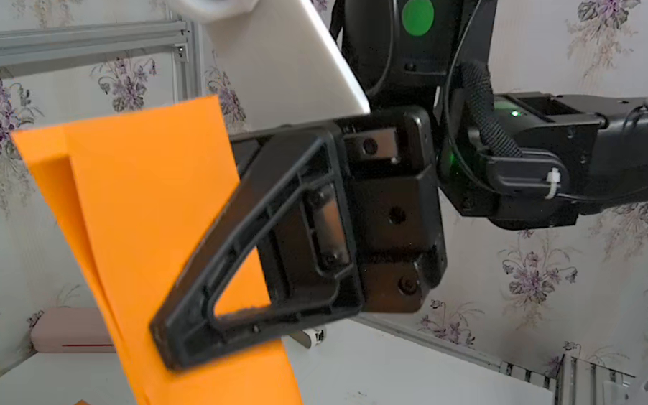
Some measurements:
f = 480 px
### Do you see a pink case anywhere? Return a boolean.
True

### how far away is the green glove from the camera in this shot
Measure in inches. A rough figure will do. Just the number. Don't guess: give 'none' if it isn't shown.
none

